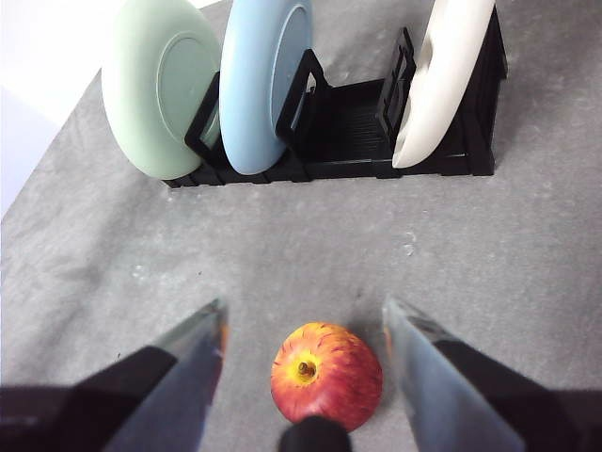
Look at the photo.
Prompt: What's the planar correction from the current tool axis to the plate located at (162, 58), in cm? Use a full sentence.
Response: To point right at the plate located at (162, 58), I need to shift 13.9cm to the left and 7.3cm up.

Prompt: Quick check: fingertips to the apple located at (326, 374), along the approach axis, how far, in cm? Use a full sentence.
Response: The axial distance from the jaws to the apple located at (326, 374) is 9.6cm.

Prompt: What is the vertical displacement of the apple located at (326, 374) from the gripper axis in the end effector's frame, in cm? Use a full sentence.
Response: Viewed through the wrist-mounted camera, the apple located at (326, 374) is displaced vertically from the gripper's boresight by 10.8cm down.

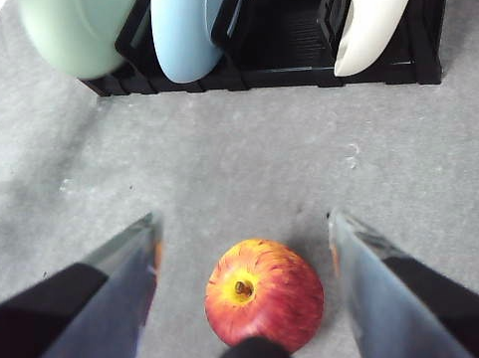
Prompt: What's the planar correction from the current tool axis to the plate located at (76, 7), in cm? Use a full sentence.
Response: To point right at the plate located at (76, 7), I need to shift 15.4cm to the left and 3.3cm up.

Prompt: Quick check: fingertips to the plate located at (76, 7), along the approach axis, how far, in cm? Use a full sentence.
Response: The axial distance from the jaws to the plate located at (76, 7) is 30.3cm.

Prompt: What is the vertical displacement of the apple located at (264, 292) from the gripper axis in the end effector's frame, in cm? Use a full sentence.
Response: Viewed through the wrist-mounted camera, the apple located at (264, 292) is displaced vertically from the gripper's boresight by 10.9cm down.

